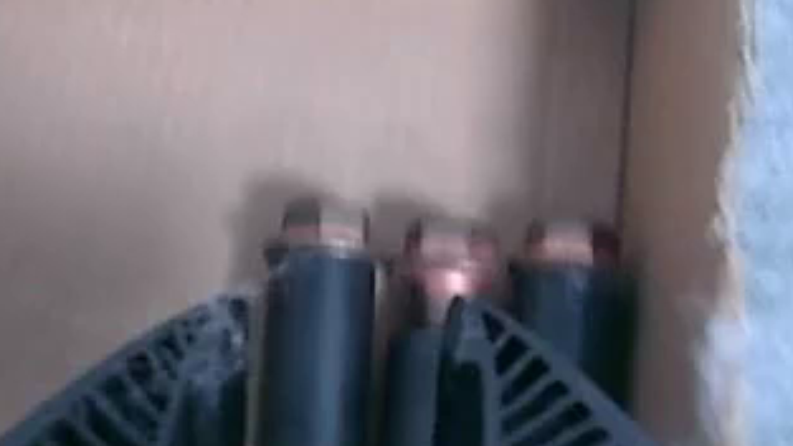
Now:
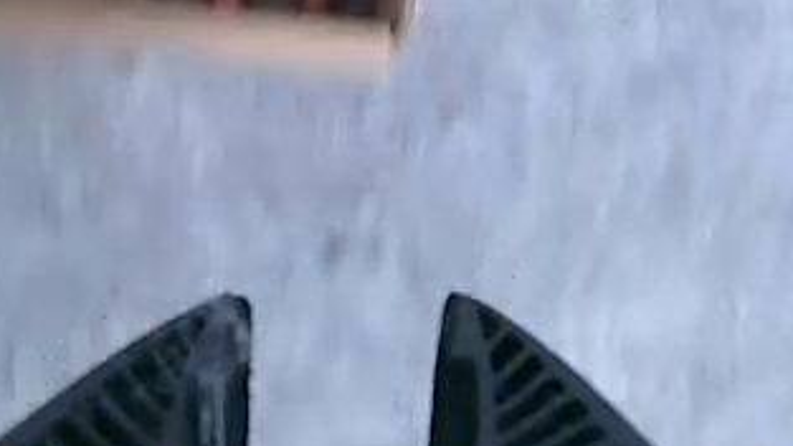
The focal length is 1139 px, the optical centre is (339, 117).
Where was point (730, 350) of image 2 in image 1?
out of view
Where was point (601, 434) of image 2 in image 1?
on the gripper
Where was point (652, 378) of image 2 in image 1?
out of view
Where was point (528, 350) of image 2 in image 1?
on the gripper
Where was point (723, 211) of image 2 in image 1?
out of view
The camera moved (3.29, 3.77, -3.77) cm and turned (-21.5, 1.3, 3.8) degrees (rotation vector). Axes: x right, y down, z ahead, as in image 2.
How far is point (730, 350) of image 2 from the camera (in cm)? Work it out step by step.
In image 1: out of view, so can't triangulate
Depth ≈ 23.2 cm
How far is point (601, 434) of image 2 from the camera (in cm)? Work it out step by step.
In image 1: it moves with the camera, so can't triangulate
Depth ≈ 10.5 cm
